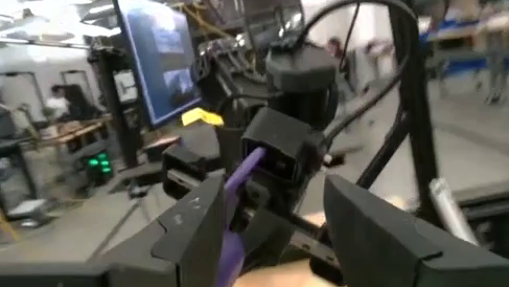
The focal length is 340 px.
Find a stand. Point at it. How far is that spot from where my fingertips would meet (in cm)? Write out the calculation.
Where the fingertips would meet: at (276, 190), depth ≈ 11.0 cm
Stand: at (107, 96), depth ≈ 108.4 cm
Forward = object depth - fingertip depth = 108.4 - 11.0 = 97.4 cm
Right of the fingertips ≈ -45.3 cm
Down from the fingertips ≈ -12.9 cm
Total distance = sqrt(forward^2 + right^2 + down^2) = sqrt(97.4^2 + (-45.3)^2 + (-12.9)^2) = 108.2 cm
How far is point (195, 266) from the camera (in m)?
0.07
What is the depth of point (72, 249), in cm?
279.0
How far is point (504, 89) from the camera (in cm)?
408.2
